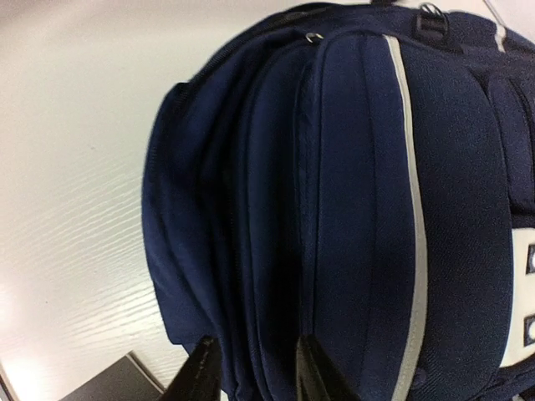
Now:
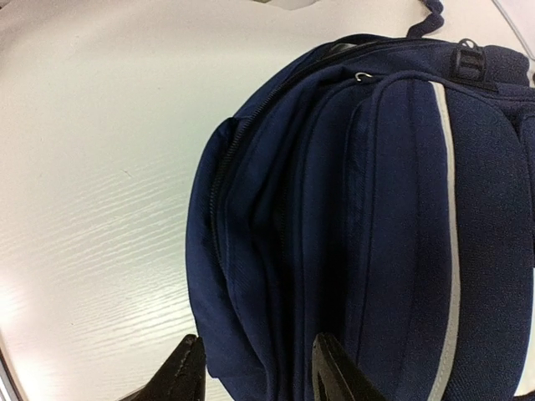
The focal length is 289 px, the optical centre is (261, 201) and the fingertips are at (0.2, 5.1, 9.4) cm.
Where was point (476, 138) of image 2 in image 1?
[438, 94]
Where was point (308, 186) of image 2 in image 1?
[254, 141]
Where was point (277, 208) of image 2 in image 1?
[227, 166]
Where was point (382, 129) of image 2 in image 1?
[329, 82]
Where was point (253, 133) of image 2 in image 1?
[197, 91]
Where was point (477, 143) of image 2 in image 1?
[439, 100]
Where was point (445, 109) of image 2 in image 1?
[401, 63]
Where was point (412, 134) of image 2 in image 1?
[363, 87]
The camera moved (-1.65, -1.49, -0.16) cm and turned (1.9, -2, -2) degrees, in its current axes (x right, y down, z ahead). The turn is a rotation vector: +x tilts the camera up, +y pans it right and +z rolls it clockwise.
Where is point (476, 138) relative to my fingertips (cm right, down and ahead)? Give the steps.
In image 1: (438, 94)
Lens distortion: too large to triangulate
Estimated depth ≈ 13.1 cm
Right of the camera ≈ 12.4 cm
Down from the camera ≈ -3.6 cm
From the fingertips = (right, down, depth) - fingertips = (12.4, -3.6, 13.1) - (0.2, 5.1, 9.4) = (12.2, -8.7, 3.7) cm
Between the fingers? no
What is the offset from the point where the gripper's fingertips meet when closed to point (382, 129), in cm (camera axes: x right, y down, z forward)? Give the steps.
In image 1: (329, 82)
Lens distortion: too large to triangulate
Estimated depth ≈ 13.6 cm
Right of the camera ≈ 6.2 cm
Down from the camera ≈ -3.7 cm
From the fingertips = (right, down, depth) - fingertips = (6.2, -3.7, 13.6) - (0.2, 5.1, 9.4) = (6.0, -8.8, 4.2) cm
Between the fingers? no
